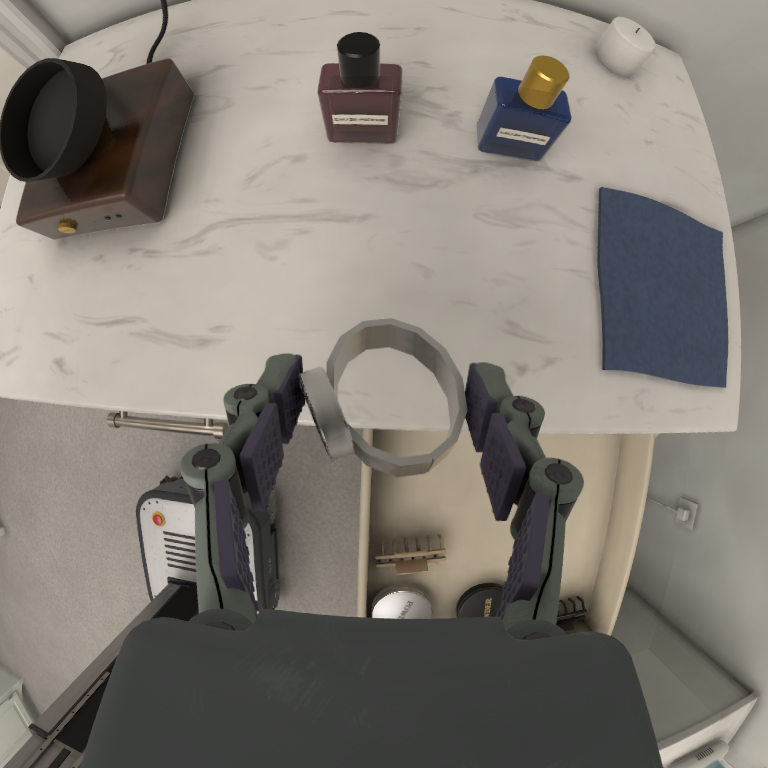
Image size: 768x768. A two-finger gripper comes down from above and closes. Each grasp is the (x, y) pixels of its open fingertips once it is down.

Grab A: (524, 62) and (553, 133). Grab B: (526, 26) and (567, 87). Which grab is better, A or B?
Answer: A

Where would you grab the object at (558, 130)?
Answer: [[496, 63], [582, 118]]

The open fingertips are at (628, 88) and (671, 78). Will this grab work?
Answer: No

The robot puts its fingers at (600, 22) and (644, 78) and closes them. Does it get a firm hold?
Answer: Yes

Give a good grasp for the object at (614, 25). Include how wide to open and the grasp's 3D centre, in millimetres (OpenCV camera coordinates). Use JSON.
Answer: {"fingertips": [[595, 28], [650, 71]], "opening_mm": 73, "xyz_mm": [249, -348, 246]}

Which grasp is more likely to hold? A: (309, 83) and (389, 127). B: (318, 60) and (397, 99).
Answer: B

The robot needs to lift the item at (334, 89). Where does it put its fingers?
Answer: [[311, 77], [408, 75]]

